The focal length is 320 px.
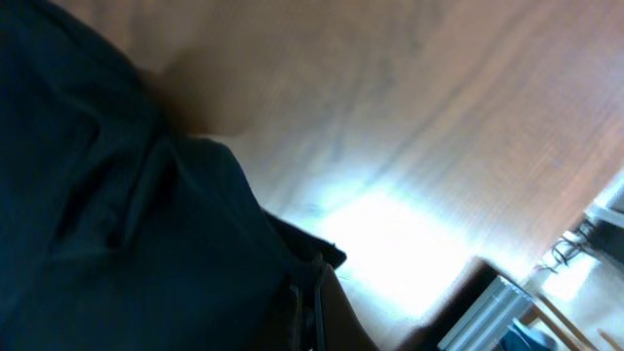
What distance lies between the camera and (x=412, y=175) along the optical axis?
0.951ft

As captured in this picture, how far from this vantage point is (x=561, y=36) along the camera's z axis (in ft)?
0.905

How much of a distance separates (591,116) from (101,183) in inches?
16.98

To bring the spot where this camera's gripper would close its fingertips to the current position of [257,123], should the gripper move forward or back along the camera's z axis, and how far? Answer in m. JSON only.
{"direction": "forward", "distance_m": 0.157}

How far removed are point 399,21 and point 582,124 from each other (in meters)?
0.216

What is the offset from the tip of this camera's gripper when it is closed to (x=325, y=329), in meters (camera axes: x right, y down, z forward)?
(0.003, -0.006, -0.035)

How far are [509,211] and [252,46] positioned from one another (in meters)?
0.293

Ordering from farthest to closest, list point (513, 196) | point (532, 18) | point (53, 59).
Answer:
point (513, 196) → point (532, 18) → point (53, 59)

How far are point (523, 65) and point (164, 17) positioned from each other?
0.297 metres

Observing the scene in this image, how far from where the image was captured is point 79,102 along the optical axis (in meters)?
0.211

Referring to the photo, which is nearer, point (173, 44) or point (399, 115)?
point (173, 44)

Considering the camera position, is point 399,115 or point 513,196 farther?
point 513,196

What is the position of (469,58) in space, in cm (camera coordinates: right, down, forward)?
(13.6, -9.9, 26.7)

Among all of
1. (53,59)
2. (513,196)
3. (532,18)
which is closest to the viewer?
(53,59)

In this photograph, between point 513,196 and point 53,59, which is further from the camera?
point 513,196

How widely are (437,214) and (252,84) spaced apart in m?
0.211

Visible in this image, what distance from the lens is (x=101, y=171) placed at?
21.5 cm

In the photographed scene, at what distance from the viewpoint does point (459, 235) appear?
12.55 inches

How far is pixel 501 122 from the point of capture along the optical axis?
0.951 feet

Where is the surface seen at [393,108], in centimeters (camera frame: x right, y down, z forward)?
(7.2, -5.6, 26.8)

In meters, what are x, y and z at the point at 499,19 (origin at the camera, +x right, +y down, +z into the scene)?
(0.159, -0.130, 0.262)

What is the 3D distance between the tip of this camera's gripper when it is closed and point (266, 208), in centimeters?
18.3

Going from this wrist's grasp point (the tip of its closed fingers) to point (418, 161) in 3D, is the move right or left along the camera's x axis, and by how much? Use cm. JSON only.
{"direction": "right", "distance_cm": 10.0}

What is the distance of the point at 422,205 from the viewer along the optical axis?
301 mm

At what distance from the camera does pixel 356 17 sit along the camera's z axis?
0.793 feet

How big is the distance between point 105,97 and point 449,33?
266mm

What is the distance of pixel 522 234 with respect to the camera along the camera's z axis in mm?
332
